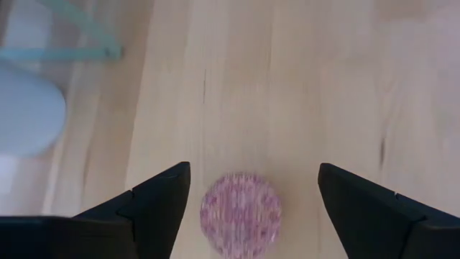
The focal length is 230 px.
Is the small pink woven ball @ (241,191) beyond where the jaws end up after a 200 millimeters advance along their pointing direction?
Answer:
no
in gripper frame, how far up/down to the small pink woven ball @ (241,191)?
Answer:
down 54 millimeters
